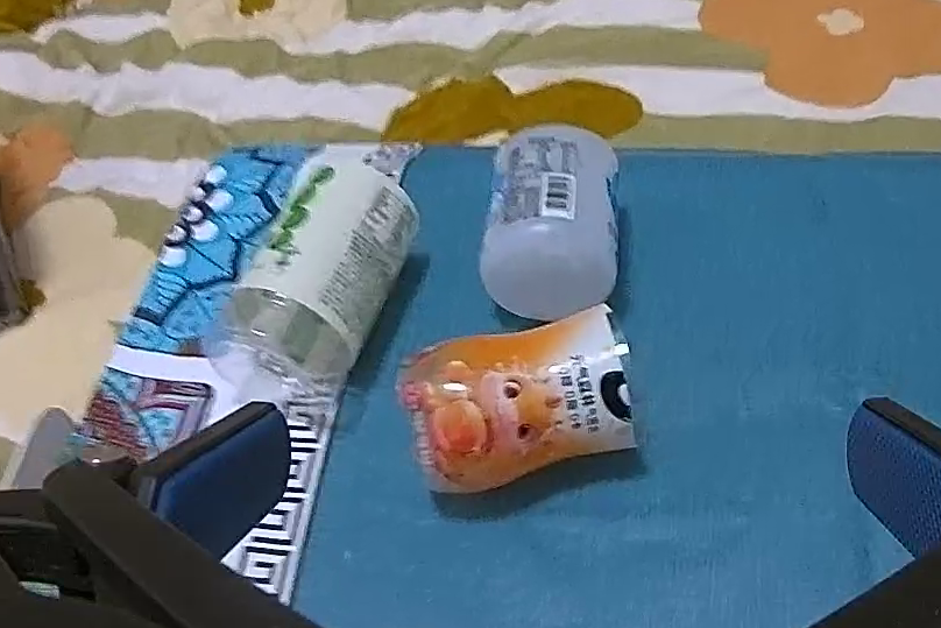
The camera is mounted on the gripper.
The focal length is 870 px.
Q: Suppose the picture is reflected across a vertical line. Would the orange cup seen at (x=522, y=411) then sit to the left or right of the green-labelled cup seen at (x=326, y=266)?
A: left
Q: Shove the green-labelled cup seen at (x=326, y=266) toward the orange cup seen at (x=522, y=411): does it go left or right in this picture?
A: right
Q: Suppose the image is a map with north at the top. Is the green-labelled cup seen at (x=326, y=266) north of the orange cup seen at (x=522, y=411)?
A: yes
